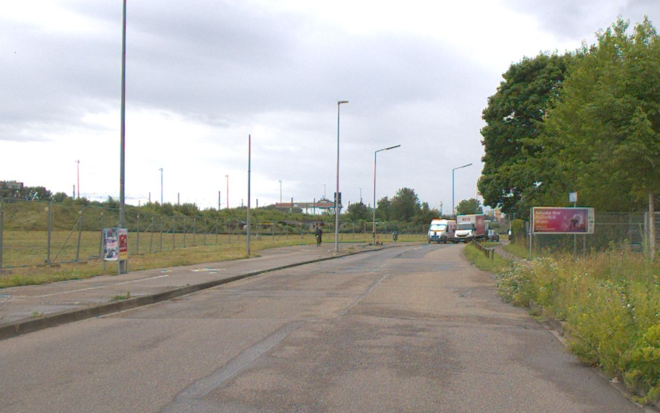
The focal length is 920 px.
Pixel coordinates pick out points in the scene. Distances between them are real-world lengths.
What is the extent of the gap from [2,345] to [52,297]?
19.3 ft

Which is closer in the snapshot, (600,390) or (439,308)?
(600,390)

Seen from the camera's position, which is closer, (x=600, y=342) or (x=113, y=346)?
(x=600, y=342)

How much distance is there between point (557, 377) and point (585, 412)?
1.90 meters

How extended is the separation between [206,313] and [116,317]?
144 cm

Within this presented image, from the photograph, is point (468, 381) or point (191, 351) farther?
point (191, 351)

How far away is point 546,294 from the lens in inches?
620

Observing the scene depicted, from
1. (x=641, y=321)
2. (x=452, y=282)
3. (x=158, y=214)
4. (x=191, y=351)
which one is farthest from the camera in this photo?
(x=158, y=214)

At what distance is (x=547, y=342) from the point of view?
12.0 m

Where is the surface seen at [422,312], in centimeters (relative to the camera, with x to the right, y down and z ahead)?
(159, 173, 1564)

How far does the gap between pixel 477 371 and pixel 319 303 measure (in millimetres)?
7978

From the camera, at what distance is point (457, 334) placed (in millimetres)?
12756

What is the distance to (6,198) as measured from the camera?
1020 inches

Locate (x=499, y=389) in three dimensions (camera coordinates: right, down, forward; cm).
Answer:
(160, 164, 856)

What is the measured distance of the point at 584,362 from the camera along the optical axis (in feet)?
34.1

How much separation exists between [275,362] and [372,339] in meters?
2.33

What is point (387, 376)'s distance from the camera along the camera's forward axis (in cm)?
911

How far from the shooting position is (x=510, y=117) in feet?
221

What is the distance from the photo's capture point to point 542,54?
69.7 meters

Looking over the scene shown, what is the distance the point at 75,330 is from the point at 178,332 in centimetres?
149

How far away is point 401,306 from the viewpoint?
1682 centimetres

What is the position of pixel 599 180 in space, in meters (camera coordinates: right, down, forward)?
(10.39, -0.98, 34.85)

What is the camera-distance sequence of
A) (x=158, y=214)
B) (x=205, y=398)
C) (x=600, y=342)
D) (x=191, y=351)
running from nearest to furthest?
1. (x=205, y=398)
2. (x=600, y=342)
3. (x=191, y=351)
4. (x=158, y=214)
